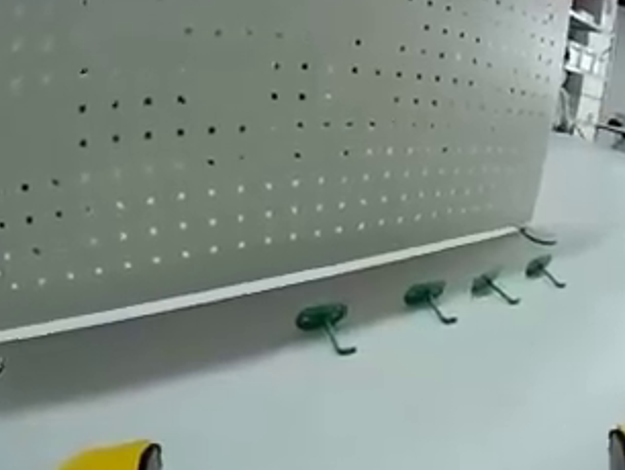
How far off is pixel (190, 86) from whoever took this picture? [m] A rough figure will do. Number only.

0.31

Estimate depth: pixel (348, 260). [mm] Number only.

454

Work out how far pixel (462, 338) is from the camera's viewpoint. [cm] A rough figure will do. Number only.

35

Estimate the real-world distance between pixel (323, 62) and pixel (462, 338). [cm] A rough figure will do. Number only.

27

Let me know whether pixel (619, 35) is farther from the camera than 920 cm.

Nope

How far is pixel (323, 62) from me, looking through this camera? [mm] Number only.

354

